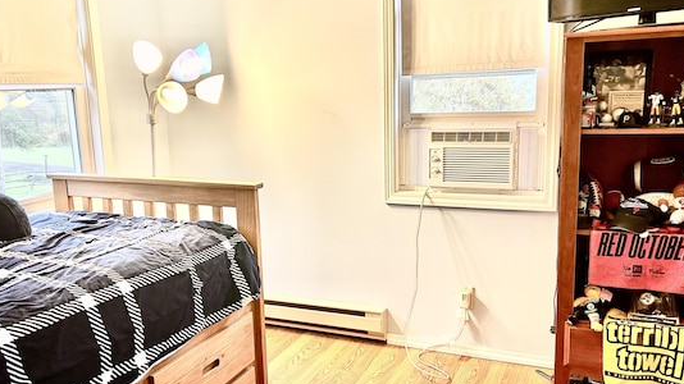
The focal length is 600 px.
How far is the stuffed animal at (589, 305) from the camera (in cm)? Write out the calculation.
Endpoints: (606, 288), (591, 329)
Physical span ≈ 17.3 cm
Span in pixels = √((606 − 591)² + (329 − 288)²) = 44 px
Distance from the camera = focal length × physical span ÷ span in pixels = 600 × 17.3 ÷ 44 = 235.9 cm
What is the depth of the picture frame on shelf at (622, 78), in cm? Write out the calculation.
Endpoints: (585, 81), (648, 81)
Physical span ≈ 24.2 cm
Span in pixels = 648 − 585 = 63 px
Distance from the camera = focal length × physical span ÷ span in pixels = 600 × 24.2 ÷ 63 = 230.5 cm
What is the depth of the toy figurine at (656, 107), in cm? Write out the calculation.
Endpoints: (657, 92), (656, 126)
Physical span ≈ 12.5 cm
Span in pixels = √((657 − 656)² + (126 − 92)²) = 34 px
Distance from the camera = focal length × physical span ÷ span in pixels = 600 × 12.5 ÷ 34 = 220.6 cm
